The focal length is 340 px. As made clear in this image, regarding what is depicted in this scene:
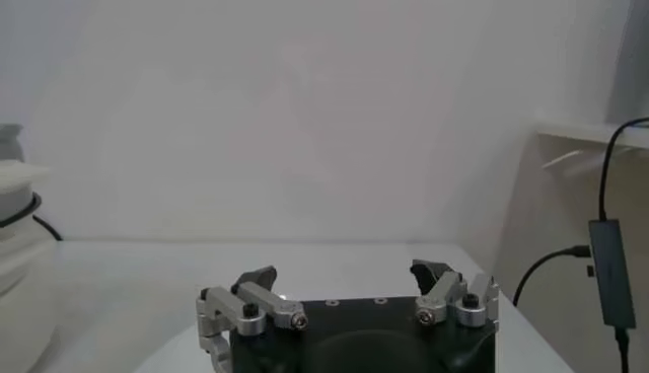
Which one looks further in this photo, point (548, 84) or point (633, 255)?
point (548, 84)

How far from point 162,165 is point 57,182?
194 mm

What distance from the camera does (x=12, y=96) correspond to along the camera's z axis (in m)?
0.54

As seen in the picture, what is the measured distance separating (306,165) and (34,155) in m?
0.46

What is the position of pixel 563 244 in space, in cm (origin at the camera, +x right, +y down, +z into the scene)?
(38.3, 8.4, 53.7)

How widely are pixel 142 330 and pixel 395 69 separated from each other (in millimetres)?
483

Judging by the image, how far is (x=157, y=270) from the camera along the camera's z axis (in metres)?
0.51

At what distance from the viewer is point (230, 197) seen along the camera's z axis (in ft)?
1.91

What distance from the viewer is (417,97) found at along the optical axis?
0.52 metres

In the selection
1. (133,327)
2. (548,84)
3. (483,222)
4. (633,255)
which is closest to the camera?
(133,327)

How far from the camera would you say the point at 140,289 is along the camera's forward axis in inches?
17.75

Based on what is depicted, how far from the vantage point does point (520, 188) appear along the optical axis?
55.7 cm

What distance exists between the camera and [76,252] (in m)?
0.56

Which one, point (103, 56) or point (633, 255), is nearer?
point (633, 255)

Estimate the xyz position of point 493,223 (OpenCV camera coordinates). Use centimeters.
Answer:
(28.9, 5.3, 58.0)

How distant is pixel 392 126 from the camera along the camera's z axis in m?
0.54

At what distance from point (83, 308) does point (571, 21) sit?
0.77 m

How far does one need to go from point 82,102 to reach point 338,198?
1.463 ft

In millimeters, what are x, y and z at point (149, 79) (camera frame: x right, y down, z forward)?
(-282, -179, 525)

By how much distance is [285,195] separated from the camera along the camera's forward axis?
1.892ft

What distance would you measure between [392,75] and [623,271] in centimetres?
37.8

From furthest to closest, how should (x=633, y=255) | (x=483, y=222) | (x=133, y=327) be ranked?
(x=483, y=222)
(x=633, y=255)
(x=133, y=327)
